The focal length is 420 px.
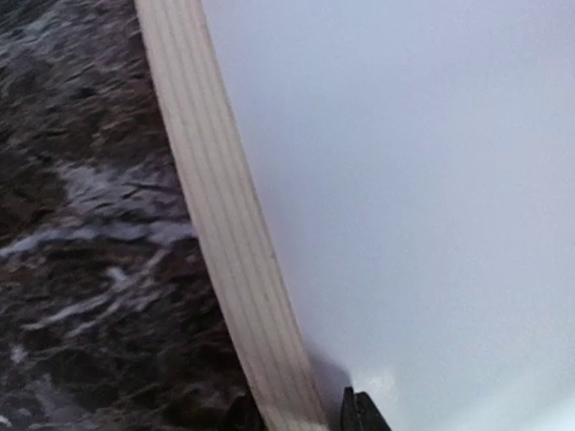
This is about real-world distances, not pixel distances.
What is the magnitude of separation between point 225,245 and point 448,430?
0.092 meters

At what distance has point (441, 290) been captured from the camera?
109 mm

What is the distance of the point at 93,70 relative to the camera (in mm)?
95

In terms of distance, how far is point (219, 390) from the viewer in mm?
102

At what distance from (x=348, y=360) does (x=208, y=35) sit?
3.51 inches

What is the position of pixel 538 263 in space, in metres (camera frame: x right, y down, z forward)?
(0.080, 0.016, 0.115)

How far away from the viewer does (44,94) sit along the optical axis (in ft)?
0.305

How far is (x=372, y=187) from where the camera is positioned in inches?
4.13

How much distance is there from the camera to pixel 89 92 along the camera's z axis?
9.5 centimetres

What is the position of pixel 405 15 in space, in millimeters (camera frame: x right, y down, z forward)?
(33, -56, 105)

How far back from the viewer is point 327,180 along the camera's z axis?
4.04 inches

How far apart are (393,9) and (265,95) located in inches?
1.79

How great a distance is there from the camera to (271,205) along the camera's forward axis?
0.328 ft

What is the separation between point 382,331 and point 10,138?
0.368ft

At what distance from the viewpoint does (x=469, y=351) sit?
0.112 m

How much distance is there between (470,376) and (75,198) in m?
0.123

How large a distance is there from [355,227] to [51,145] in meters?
0.081

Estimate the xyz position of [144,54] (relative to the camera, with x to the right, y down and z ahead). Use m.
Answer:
(-0.037, -0.041, 0.097)
